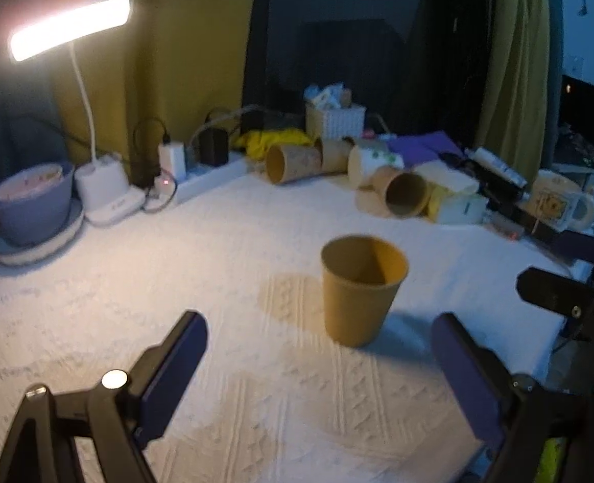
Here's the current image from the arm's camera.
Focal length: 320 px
Q: Find the distance between pixel (66, 223) and the camera.
A) 8.1 cm B) 36.6 cm C) 17.2 cm
A: B
Q: Compare pixel (418, 10) with pixel (373, 304): which one is closer to the camera?
A) pixel (418, 10) B) pixel (373, 304)
A: B
Q: How far into the scene is pixel (372, 438), counting from the camera?
A) 4.2 cm B) 2.0 cm C) 8.8 cm D) 18.5 cm
A: D
Q: What's the 3D distance pixel (441, 86) to pixel (66, 223)?
A) 55.8 cm B) 82.1 cm C) 37.9 cm D) 120.8 cm
A: D
Q: At what distance from the camera does pixel (409, 418) appear?
A) 19.6 cm B) 30.3 cm
A: A
Q: is pixel (134, 220) further away than 20 cm from cam
A) Yes B) No
A: A
Q: From where this photo was taken, how far away is pixel (441, 86)?
A) 98.1 cm B) 157.9 cm C) 254.2 cm D) 409.2 cm
A: A
